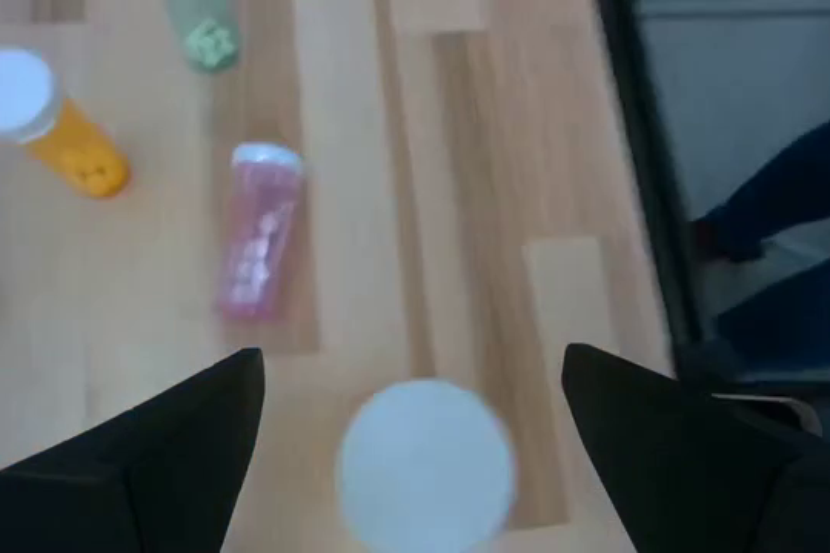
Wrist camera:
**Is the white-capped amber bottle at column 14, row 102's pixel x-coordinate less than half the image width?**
yes

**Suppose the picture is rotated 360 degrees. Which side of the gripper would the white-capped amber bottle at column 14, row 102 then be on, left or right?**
left

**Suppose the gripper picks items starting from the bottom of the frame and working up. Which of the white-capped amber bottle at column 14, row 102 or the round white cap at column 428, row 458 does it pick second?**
the white-capped amber bottle

